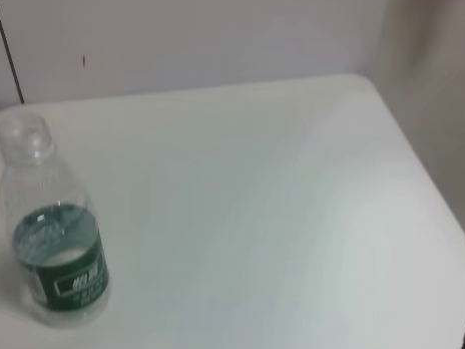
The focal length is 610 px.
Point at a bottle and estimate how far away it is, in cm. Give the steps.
Location: (45, 205)
Edge pixels: (7, 232), (91, 204)
Size in pixels = sqrt((91 - 7)^2 + (232 - 204)^2) = 89 px
True size ≈ 5.0 cm
Distance from the camera = focal length * true size / size in pixels = 610 * 5.0 / 89 = 34.3 cm
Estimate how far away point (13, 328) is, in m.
0.406
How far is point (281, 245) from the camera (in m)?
0.476
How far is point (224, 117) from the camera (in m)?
0.605
